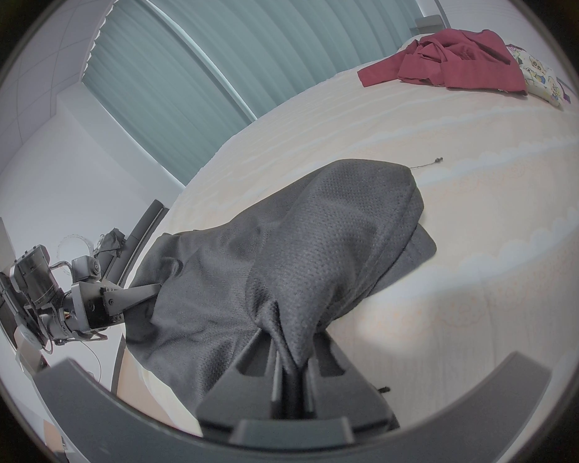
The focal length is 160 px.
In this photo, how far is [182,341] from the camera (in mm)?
102

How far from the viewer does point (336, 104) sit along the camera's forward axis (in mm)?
306

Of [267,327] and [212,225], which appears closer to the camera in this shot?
[267,327]

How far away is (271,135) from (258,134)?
0.18 meters

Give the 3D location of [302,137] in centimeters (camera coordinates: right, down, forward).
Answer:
(2.5, -17.1, 26.8)

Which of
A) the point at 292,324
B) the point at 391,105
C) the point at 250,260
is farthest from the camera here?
the point at 391,105

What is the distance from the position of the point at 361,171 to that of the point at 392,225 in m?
0.03

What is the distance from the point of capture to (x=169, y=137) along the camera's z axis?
1.52m

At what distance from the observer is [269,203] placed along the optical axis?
0.13 meters

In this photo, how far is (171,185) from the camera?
6.545 ft

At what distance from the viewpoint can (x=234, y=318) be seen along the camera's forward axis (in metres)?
0.10

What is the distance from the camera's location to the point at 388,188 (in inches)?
2.97

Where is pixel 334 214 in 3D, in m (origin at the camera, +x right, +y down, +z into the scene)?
(0.020, -0.008, 0.071)

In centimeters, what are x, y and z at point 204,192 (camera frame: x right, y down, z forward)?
(-25.2, -11.6, 43.9)

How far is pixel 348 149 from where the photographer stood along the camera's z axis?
16.6 centimetres

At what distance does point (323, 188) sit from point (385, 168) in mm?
37

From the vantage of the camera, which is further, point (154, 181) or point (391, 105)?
point (154, 181)

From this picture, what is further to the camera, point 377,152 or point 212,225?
point 212,225

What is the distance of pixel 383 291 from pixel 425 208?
2.46 inches

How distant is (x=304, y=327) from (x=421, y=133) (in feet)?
0.65

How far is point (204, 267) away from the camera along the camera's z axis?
13.9 centimetres

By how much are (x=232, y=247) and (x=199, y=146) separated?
6.913 ft

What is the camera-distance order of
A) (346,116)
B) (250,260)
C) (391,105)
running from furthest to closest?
(346,116) → (391,105) → (250,260)
